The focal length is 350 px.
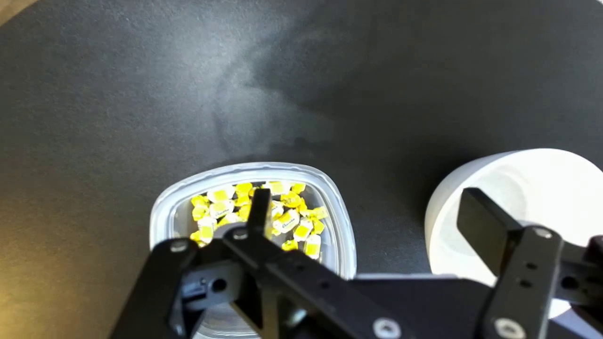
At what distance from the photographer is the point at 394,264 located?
361 mm

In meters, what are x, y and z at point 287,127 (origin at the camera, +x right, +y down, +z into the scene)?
(-0.015, -0.041, 0.331)

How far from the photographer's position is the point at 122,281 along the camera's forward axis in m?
0.36

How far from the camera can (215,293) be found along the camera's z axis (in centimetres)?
11.5

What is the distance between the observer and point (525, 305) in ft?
0.26

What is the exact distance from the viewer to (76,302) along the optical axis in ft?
1.20

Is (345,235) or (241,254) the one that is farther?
(345,235)

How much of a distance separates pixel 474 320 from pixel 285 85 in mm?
274

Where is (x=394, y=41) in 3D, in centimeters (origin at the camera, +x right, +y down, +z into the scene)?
(8.4, -11.9, 31.7)

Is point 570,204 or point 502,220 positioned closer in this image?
point 502,220

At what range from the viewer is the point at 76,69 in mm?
321

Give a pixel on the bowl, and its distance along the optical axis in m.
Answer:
(438, 202), 0.298 m

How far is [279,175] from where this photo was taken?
327mm

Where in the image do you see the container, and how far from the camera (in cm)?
[346,226], 34.0 cm

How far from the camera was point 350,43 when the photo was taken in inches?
12.49

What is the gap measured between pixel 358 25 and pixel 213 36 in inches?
5.21

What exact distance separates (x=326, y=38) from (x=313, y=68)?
0.03m

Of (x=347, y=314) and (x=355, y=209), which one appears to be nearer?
(x=347, y=314)

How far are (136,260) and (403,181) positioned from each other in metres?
0.28
